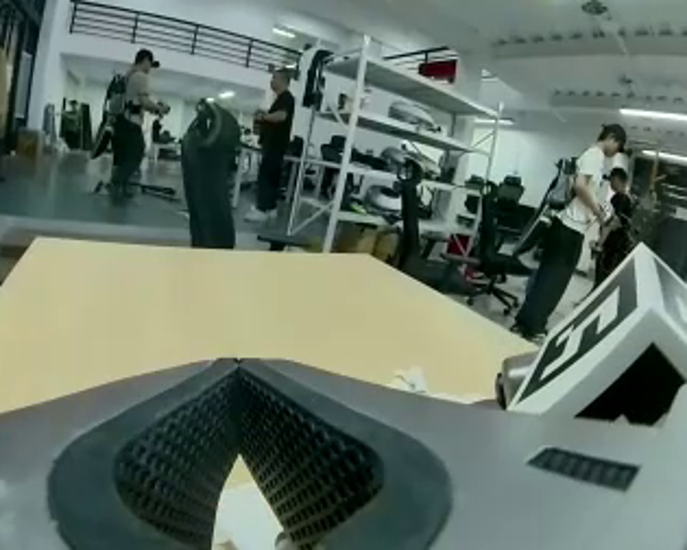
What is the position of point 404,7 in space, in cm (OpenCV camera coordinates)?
(75.7, -244.6, 260.2)

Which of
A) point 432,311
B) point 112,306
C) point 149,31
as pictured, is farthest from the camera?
point 149,31

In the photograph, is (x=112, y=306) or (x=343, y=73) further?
(x=343, y=73)

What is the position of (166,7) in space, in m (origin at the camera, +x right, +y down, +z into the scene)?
(-2.540, -4.194, 3.555)

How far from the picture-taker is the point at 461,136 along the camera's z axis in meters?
3.555

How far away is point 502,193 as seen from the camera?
604.2 centimetres

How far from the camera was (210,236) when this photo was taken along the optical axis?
1008 millimetres

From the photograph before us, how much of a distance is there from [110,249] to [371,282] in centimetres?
65.6

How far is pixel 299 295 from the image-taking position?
2.319 ft

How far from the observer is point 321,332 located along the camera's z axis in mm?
591

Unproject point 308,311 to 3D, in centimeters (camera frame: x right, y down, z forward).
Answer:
(-6.5, 7.0, 65.4)

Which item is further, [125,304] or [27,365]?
[125,304]

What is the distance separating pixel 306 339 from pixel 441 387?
0.731 feet

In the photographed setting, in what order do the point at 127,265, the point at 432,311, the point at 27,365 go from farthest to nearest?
the point at 432,311 → the point at 127,265 → the point at 27,365

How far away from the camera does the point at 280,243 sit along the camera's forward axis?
139.9 cm

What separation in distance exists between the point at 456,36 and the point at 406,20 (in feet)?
2.425

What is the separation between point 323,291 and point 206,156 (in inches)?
22.08

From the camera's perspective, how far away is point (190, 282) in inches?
24.07

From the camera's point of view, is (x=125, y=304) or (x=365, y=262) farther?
(x=365, y=262)

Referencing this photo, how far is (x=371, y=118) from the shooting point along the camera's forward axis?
2301mm

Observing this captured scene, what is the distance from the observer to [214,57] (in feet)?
14.217

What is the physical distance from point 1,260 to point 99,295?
1.774 metres

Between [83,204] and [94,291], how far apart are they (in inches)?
99.83
